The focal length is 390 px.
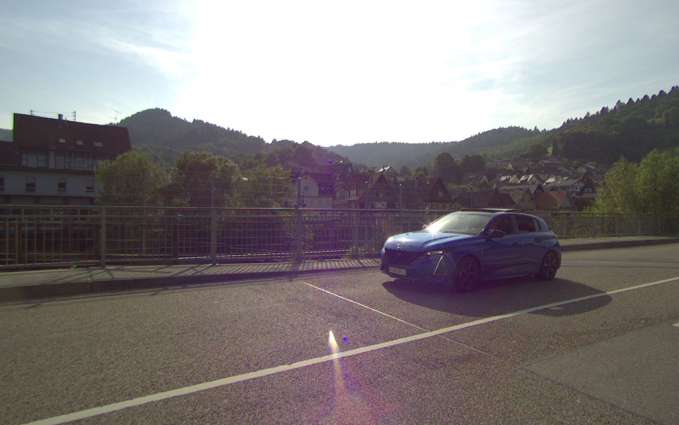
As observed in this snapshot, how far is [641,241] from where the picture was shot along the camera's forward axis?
60.7 ft

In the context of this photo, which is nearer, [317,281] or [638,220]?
[317,281]

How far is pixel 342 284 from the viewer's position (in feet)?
24.7

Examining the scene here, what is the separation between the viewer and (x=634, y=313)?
232 inches

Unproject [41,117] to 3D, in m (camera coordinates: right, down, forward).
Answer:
(-44.24, -13.49, 57.34)

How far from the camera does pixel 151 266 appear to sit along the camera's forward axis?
8.47 metres

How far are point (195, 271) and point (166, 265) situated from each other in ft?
3.60

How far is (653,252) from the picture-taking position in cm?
1431

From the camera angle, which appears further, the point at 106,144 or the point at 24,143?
the point at 106,144

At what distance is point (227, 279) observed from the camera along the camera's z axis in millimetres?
7784

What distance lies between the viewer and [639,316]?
5710mm

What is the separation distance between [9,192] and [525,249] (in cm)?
5999

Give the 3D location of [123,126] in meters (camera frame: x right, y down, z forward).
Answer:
(-35.86, -13.72, 64.61)

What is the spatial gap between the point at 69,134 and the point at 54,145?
3276mm

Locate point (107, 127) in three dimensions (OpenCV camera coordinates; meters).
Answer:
(-37.49, -13.21, 62.72)

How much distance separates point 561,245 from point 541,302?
3.03 m

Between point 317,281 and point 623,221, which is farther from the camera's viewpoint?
point 623,221

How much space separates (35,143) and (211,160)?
2868 cm

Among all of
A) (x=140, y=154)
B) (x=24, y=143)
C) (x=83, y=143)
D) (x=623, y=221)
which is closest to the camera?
(x=623, y=221)

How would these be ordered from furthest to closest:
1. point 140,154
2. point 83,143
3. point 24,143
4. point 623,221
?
point 83,143 → point 24,143 → point 140,154 → point 623,221

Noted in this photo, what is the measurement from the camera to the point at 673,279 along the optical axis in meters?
8.85

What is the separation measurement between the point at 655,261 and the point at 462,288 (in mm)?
8314

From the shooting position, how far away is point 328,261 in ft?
34.0
